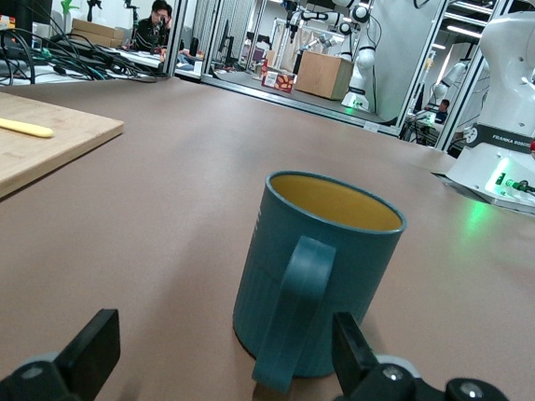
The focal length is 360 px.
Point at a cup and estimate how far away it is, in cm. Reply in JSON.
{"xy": [324, 238], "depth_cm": 16.9}
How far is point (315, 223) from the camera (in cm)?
17.0
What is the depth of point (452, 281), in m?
0.361
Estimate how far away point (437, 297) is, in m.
0.324
